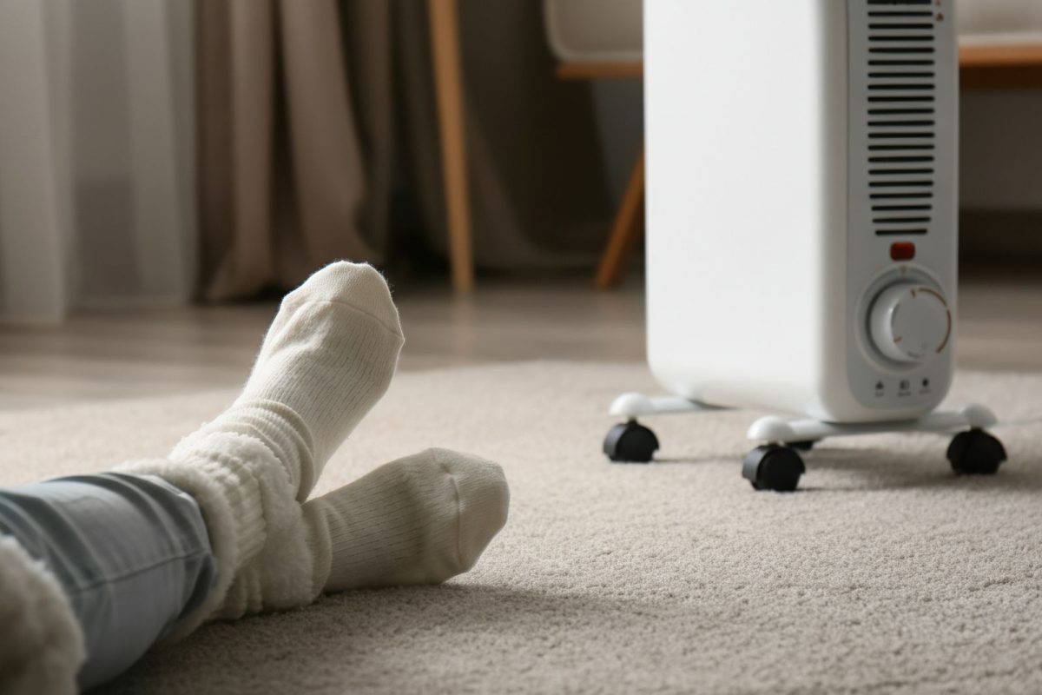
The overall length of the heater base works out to 0.33 m.
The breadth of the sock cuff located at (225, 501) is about 0.11 m.
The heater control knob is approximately 0.07 m in width.
